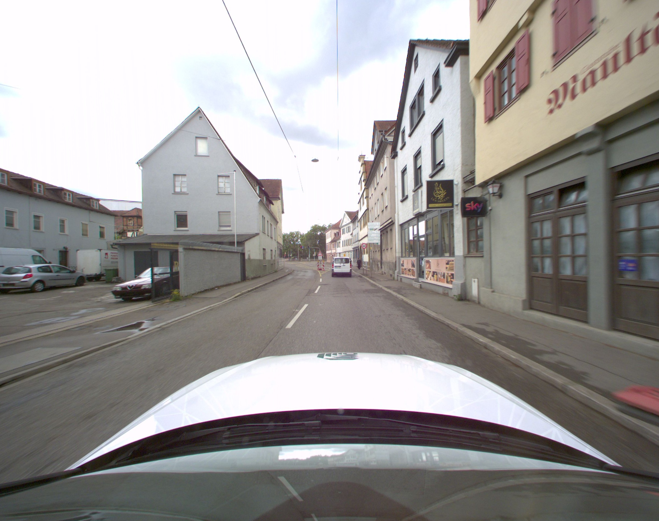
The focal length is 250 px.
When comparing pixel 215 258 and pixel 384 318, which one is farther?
pixel 215 258

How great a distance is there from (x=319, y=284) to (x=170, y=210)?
15362mm

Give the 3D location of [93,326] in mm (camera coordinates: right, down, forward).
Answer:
(-6103, 1686, 6253)

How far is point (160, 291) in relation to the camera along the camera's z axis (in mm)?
10416

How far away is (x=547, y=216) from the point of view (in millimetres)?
5152

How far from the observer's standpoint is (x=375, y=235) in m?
20.3

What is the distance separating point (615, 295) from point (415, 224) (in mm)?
9756

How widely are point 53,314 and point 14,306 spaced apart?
3.87m

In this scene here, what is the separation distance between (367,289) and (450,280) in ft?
15.4

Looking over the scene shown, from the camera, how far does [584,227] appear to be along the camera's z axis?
4311 millimetres

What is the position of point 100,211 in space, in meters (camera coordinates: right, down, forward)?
(-25.94, -5.26, 27.39)

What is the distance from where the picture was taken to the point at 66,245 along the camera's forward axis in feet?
75.2

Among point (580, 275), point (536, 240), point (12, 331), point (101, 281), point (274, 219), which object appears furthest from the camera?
point (274, 219)

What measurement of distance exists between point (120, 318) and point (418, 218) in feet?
41.8

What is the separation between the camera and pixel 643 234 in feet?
11.8

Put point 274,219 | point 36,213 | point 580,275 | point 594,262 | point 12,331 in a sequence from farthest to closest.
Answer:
point 274,219 → point 36,213 → point 12,331 → point 580,275 → point 594,262

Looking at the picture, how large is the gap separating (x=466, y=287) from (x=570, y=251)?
3705 millimetres

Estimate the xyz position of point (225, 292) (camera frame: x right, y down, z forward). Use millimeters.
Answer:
(-5409, 1662, 12334)

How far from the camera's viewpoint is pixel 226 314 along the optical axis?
25.1 feet

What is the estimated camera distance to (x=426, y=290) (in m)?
11.0

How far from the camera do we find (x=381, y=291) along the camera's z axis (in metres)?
12.4

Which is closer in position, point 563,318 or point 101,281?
point 563,318

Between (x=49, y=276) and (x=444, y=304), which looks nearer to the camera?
(x=444, y=304)
